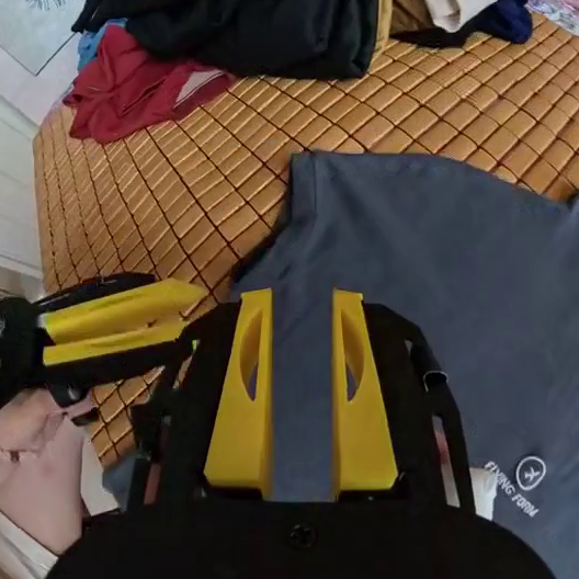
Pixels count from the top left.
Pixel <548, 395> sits 15.5 cm from the camera.
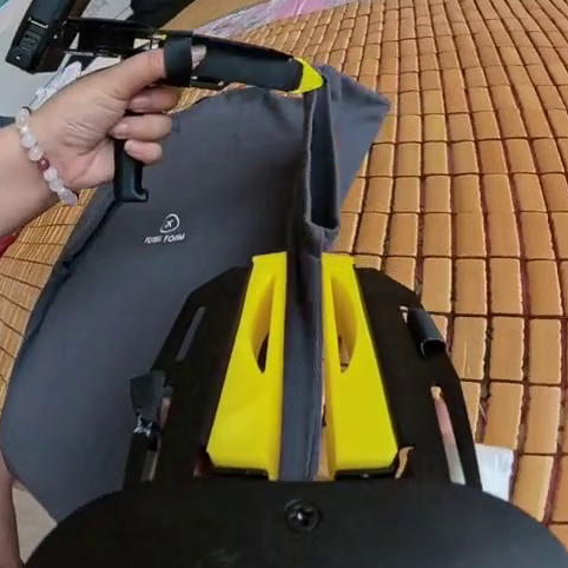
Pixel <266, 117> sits 33.0 cm from the camera.
